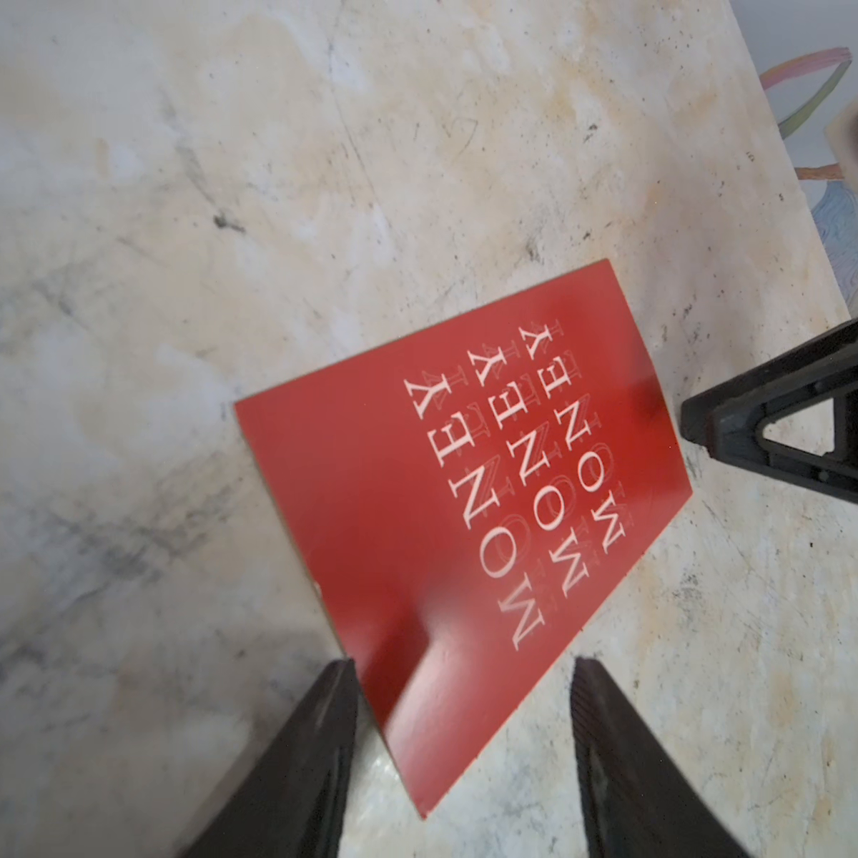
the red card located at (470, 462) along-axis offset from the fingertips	46 millimeters
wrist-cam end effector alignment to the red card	right 1 millimeter and up 21 millimeters
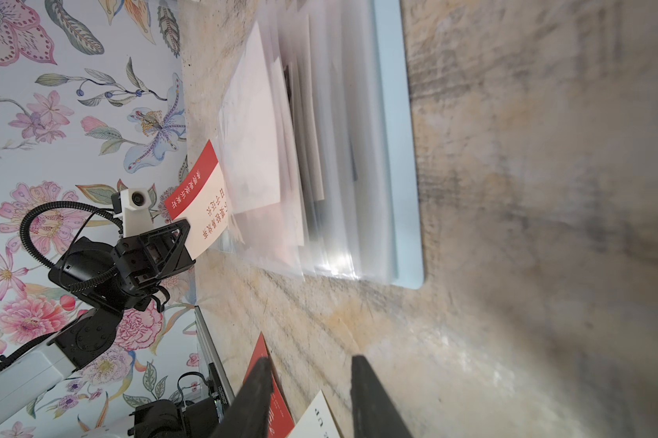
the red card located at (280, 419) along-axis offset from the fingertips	96 millimeters
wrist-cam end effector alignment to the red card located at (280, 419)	left 31 millimeters and down 198 millimeters
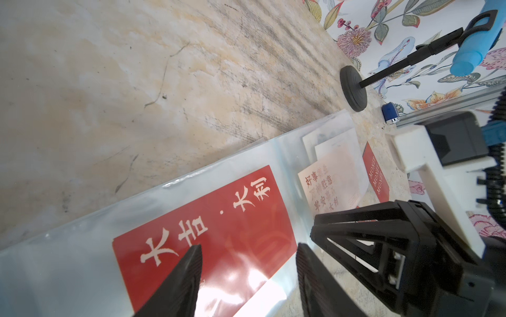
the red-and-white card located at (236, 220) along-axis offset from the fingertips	52 millimeters
